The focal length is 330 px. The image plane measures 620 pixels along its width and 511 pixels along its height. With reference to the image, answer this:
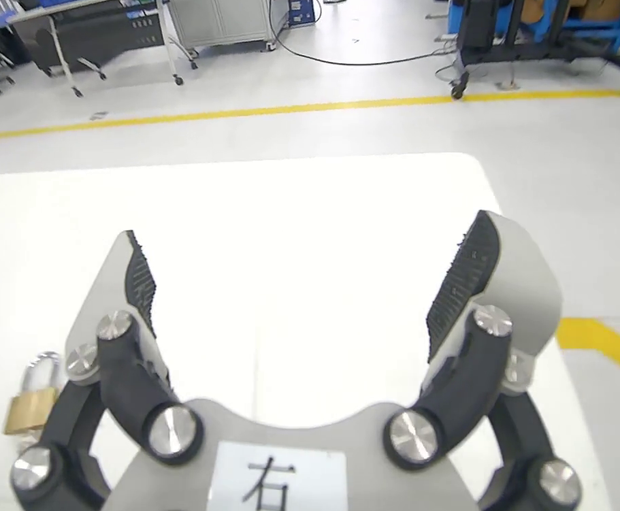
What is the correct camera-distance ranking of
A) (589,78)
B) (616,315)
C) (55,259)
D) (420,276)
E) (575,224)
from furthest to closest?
(589,78)
(575,224)
(616,315)
(55,259)
(420,276)

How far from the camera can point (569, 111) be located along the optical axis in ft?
5.556

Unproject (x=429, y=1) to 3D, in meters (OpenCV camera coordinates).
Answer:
(1.423, -2.919, 3.391)

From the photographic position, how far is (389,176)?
0.441m

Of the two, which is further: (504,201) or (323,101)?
(323,101)

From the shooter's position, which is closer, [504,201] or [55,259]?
[55,259]

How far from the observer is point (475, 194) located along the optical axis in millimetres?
407

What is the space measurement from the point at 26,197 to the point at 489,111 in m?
2.112

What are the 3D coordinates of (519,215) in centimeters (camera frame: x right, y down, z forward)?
(83.0, -16.1, 129.3)

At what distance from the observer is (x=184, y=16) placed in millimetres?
2679

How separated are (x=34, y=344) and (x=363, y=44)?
10.504ft

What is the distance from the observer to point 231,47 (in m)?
3.037

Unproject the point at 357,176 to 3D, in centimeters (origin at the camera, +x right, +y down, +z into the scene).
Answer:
(7.3, -11.2, 44.7)

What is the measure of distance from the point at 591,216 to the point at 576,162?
344mm

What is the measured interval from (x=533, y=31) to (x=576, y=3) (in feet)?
0.943

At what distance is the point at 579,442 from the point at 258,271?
0.990 feet

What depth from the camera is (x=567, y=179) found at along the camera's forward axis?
54.51 inches

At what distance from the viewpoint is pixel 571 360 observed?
954mm

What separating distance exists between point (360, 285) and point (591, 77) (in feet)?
8.378

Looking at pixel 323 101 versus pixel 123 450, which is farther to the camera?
pixel 323 101

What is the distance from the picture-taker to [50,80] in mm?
3165

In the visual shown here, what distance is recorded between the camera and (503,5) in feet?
6.714

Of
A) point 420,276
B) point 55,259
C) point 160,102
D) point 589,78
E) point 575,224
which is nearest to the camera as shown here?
point 420,276
